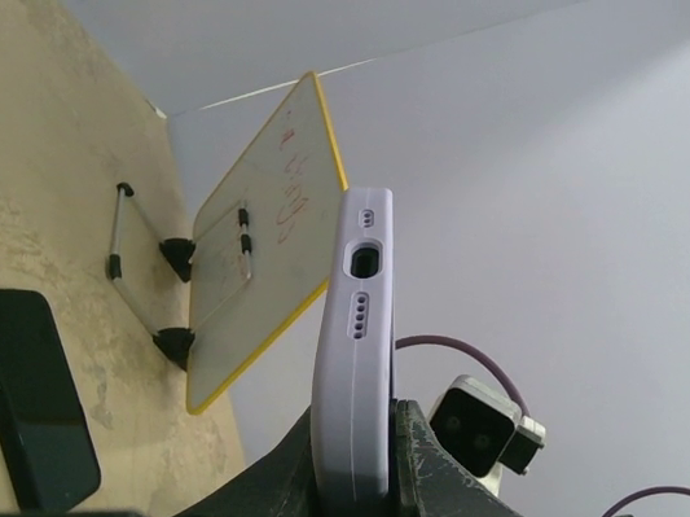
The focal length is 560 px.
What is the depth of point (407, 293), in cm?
85.3
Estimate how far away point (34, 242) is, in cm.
42.5
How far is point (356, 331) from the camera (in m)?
0.10
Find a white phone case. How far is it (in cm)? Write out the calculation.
Location: (352, 379)
Edge pixels: (312, 402), (389, 404)
Span in pixels = sqrt((389 - 312)^2 + (404 - 402)^2) = 77 px
True span: about 1.2 cm
Distance = focal length * true span / span in pixels = 560 * 1.2 / 77 = 8.7 cm
